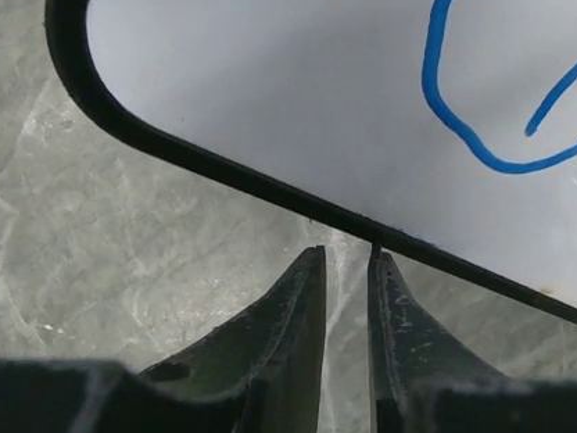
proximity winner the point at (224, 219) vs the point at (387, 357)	the point at (387, 357)
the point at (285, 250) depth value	23.5 cm
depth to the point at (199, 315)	24.2 cm
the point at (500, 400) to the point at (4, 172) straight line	22.0 cm
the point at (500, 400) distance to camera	3.2 cm
